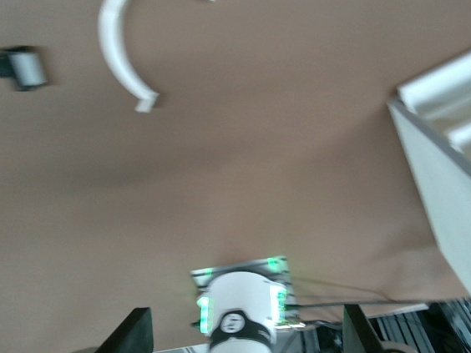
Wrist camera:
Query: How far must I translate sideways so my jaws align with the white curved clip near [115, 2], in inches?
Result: left: 6.8
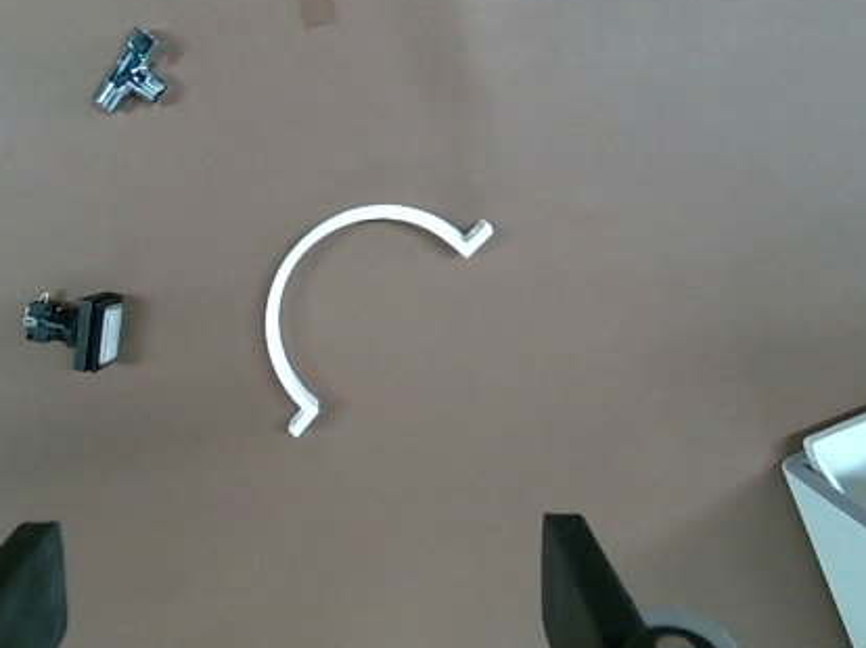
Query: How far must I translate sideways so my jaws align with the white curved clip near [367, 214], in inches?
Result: right: 0.6
